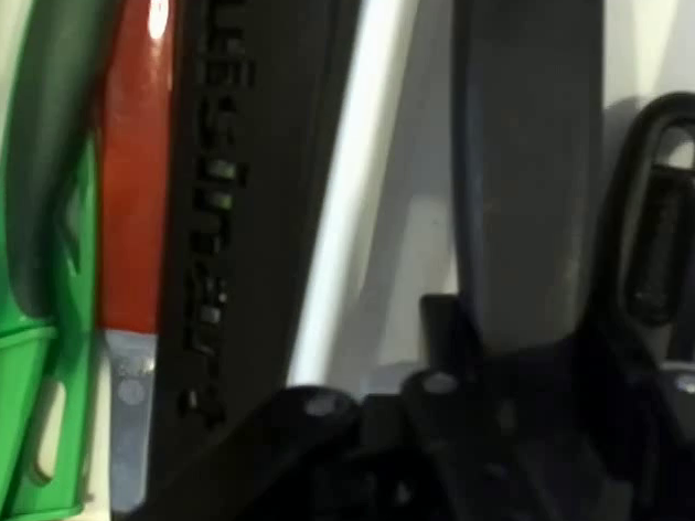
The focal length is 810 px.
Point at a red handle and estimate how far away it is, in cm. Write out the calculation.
Location: (136, 119)
Opposite edges: (100, 138), (167, 142)
Apparent size = sqrt((167 - 100)^2 + (142 - 138)^2) = 67 px
Physical size: about 1.5 cm
Depth = focal length * physical size / apparent size = 810 * 1.5 / 67 = 18.1 cm
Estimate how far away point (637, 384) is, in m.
0.134
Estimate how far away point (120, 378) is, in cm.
19.4
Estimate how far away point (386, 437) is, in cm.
12.1
